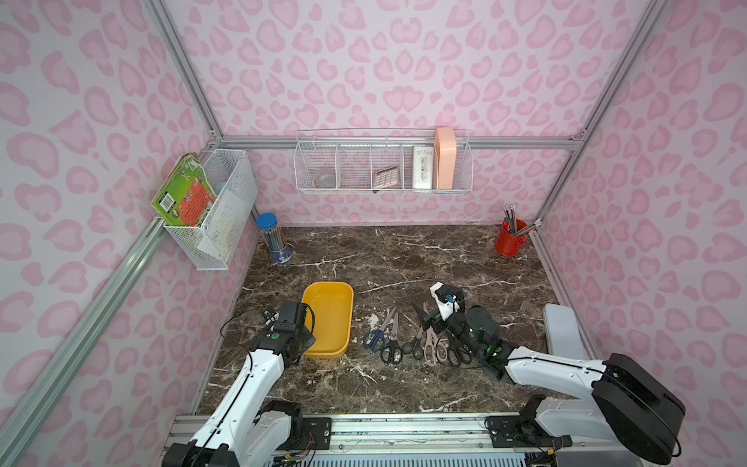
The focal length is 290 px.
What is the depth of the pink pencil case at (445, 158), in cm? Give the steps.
Endpoints: (445, 127), (445, 190)
True size ≈ 18.6 cm
Apparent size = 190 - 127 = 63 px
Depth = focal length × true size / apparent size = 290 × 18.6 / 63 = 85.6 cm
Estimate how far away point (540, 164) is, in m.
1.064
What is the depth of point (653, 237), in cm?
75.0
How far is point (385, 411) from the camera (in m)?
0.789
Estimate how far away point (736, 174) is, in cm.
57.8
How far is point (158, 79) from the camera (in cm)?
73.1
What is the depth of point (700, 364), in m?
0.646
